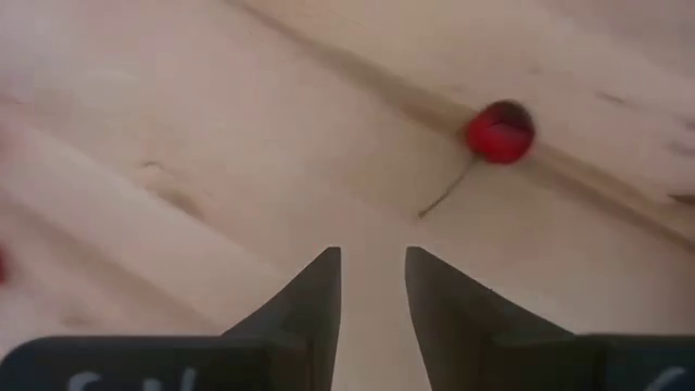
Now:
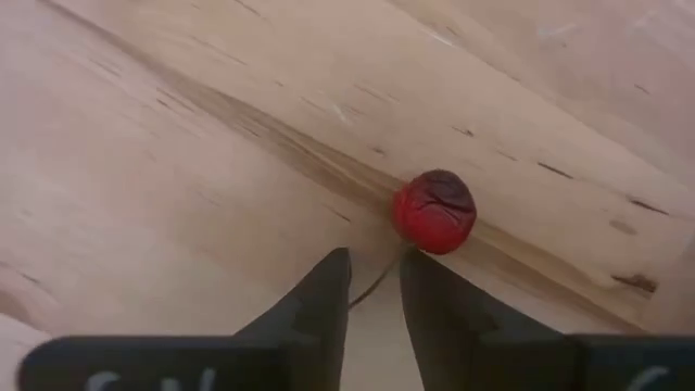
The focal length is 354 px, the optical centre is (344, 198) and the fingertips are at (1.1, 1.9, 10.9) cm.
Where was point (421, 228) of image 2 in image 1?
[488, 143]
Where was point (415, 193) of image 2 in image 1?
[484, 118]
